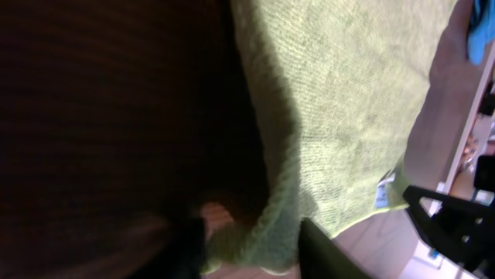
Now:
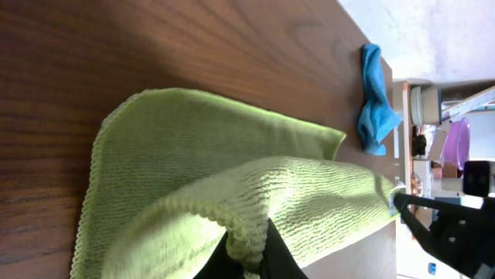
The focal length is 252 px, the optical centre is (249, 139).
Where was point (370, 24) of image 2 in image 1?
out of view
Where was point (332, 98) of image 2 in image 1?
out of view
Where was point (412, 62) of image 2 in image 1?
out of view
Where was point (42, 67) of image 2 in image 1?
out of view
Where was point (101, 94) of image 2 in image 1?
out of view
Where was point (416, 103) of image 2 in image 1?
out of view
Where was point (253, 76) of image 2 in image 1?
out of view
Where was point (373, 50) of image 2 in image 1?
out of view
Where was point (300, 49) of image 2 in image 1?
out of view
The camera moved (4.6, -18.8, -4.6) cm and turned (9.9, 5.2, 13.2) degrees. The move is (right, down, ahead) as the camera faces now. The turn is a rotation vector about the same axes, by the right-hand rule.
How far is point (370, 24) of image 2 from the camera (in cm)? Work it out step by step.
In image 1: out of view, so can't triangulate
Estimated depth ≈ 56.5 cm
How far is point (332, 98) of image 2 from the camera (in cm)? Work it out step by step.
In image 1: out of view, so can't triangulate
Estimated depth ≈ 38.8 cm
